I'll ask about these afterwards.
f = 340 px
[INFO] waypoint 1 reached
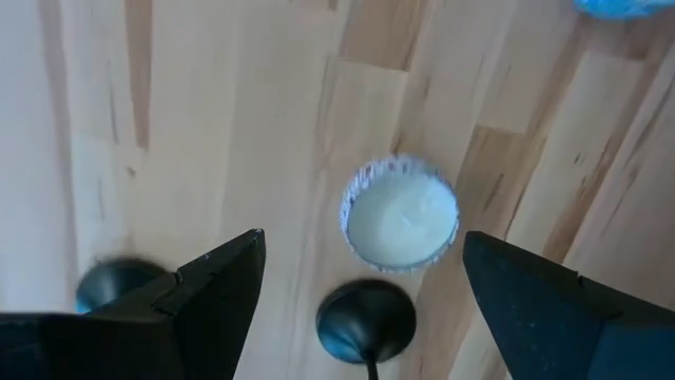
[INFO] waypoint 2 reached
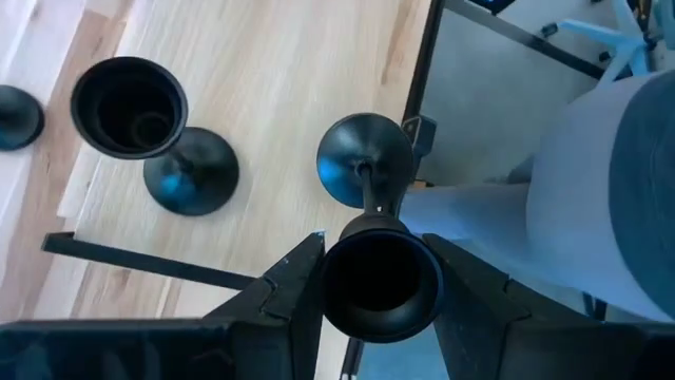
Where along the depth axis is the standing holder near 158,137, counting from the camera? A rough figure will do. roughly 12 cm
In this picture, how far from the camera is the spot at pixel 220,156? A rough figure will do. roughly 26 cm
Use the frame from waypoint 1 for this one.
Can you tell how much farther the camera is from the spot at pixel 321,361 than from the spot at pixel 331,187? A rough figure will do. roughly 5 cm
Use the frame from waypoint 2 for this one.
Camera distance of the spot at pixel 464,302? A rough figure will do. roughly 7 cm
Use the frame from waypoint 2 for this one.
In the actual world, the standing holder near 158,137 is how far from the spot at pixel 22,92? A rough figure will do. roughly 38 cm
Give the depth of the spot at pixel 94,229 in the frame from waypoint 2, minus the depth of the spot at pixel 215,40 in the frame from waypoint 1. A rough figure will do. 7 cm
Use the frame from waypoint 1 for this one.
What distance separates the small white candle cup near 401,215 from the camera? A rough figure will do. roughly 18 cm
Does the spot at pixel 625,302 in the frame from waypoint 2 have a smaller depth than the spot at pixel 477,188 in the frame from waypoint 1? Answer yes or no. no
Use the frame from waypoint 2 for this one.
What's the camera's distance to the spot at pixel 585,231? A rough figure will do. roughly 54 cm
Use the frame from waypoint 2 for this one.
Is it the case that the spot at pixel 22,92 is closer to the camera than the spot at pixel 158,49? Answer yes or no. no
